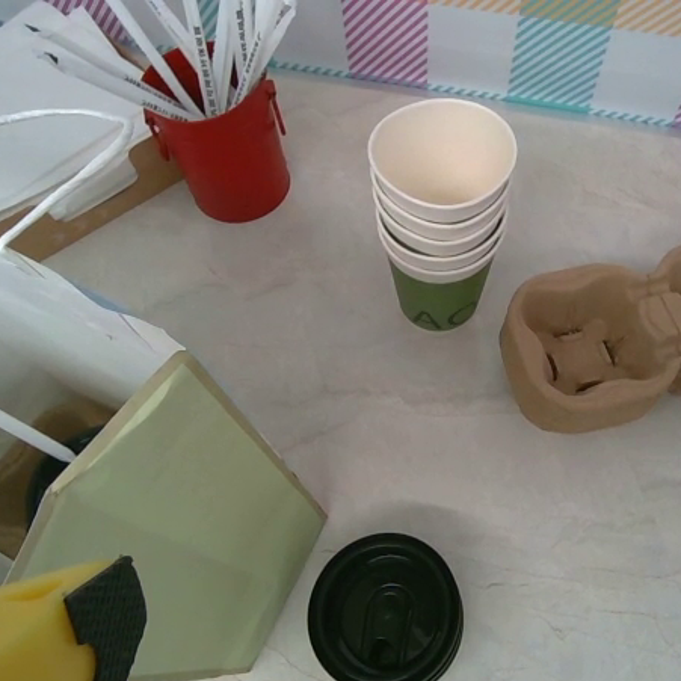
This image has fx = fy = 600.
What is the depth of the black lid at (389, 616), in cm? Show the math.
Real size ≈ 9.0 cm
Endpoints: (308, 616), (462, 616)
Size in the image = 462 - 308 = 154 px
Depth = focal length * real size / size in the image = 600 * 9.0 / 154 = 35.1 cm
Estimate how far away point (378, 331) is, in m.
0.492
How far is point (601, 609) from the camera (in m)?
0.397
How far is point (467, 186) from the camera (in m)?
0.388
